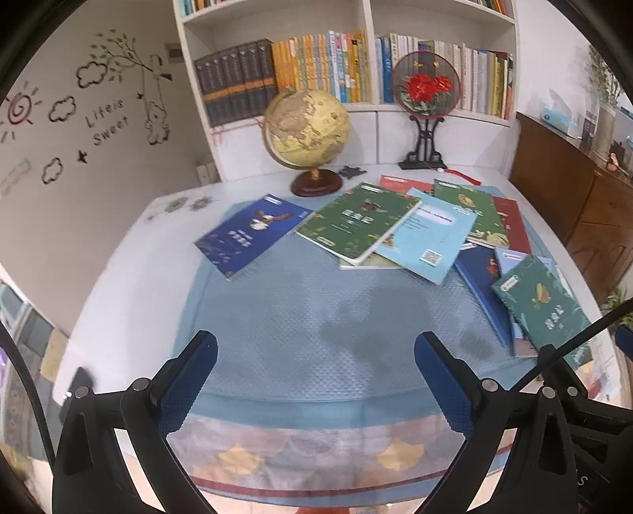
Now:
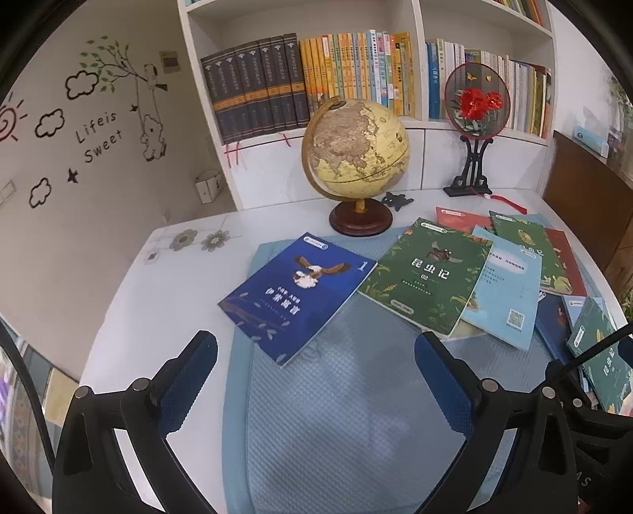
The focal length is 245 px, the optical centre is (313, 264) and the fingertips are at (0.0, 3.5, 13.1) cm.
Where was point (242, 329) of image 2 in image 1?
[207, 257]
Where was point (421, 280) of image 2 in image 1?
[347, 223]
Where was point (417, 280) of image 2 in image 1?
[343, 224]
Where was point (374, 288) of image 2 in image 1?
[307, 229]
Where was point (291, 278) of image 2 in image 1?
[248, 223]
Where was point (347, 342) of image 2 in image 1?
[278, 264]
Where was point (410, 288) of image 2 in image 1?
[336, 229]
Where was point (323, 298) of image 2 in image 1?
[268, 236]
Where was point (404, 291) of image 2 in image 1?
[330, 231]
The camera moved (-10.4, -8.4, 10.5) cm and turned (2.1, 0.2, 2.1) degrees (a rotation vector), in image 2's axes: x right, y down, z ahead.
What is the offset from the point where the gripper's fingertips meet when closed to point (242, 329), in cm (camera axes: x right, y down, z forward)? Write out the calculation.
In image 1: (207, 257)
Lens distortion: too large to triangulate
Depth ≈ 33.9 cm
Right of the camera ≈ -10.5 cm
Down from the camera ≈ 9.7 cm
From the fingertips = (right, down, depth) − fingertips = (-10.5, 9.7, 33.9) − (0.0, 3.5, 13.1) = (-10.5, 6.2, 20.8) cm
If I closed now, would that point be between the fingertips? no
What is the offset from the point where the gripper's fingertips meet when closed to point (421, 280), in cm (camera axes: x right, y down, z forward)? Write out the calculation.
In image 1: (347, 223)
Lens distortion: too large to triangulate
Depth ≈ 34.1 cm
Right of the camera ≈ 16.2 cm
Down from the camera ≈ 2.4 cm
From the fingertips = (right, down, depth) − fingertips = (16.2, 2.4, 34.1) − (0.0, 3.5, 13.1) = (16.2, -1.1, 21.0) cm
If I closed now, would that point be between the fingertips? no
